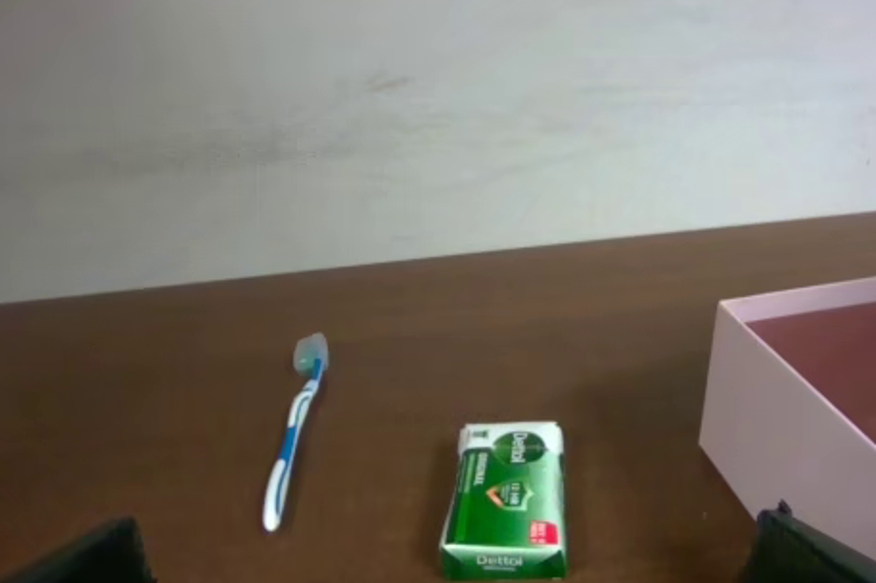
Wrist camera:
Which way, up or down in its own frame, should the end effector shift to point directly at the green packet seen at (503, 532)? down
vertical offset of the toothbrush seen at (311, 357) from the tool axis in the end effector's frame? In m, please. down by 0.149 meters
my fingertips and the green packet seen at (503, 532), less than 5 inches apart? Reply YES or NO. NO
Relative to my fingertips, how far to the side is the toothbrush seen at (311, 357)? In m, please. left by 0.105 meters
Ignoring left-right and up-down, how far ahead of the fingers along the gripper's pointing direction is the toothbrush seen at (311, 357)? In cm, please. about 33.4 centimeters
